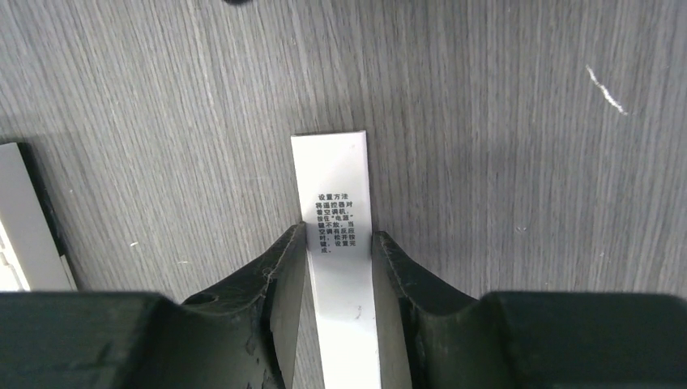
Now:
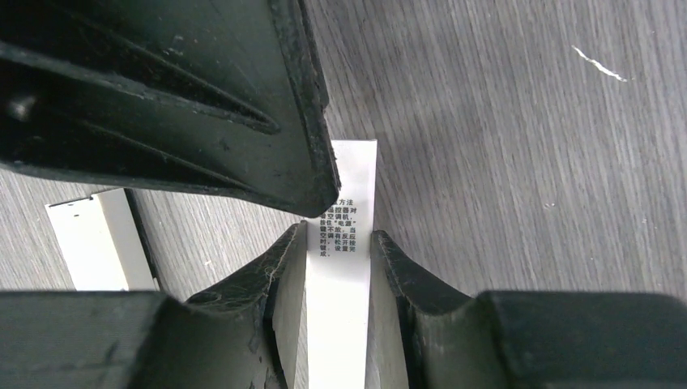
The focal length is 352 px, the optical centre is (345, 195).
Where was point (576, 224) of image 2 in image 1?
[541, 250]
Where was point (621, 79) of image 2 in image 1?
[623, 111]
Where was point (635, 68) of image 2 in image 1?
[639, 103]
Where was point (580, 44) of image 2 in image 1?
[594, 65]
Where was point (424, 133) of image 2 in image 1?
[409, 134]
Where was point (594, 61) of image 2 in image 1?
[602, 88]
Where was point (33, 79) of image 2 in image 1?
moved
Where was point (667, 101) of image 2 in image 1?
[657, 143]
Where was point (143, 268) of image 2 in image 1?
[45, 241]
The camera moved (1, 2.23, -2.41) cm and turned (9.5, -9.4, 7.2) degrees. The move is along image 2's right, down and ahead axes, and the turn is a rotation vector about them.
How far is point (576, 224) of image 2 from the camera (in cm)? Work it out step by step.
Same point in image 1: (541, 250)
Lens distortion: small
With the camera's turn undone = (541, 250) rotated by (-9.5, 9.4, -7.2) degrees = (645, 289)
Disparity in x = 645 - 576 = 69 px
Pixels from centre = 645 - 345 = 300 px
Depth = (focal length * move right - pixels from centre * move ahead) / disparity = (352 * 1 - 300 * (-2.41)) / 69 = (352 - (-723)) / 69 = 1075 / 69 = 15.6 cm
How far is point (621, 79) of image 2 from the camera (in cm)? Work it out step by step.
Same point in image 1: (623, 111)
Lens distortion: small
With the camera's turn undone = (623, 111) rotated by (-9.5, 9.4, -7.2) degrees = (707, 121)
Disparity in x = 707 - 621 = 86 px
Pixels from centre = 707 - 345 = 362 px
Depth = (focal length * move right - pixels from centre * move ahead) / disparity = (352 * 1 - 362 * (-2.41)) / 86 = (352 - (-872.42)) / 86 = 1224.42 / 86 = 14.2 cm
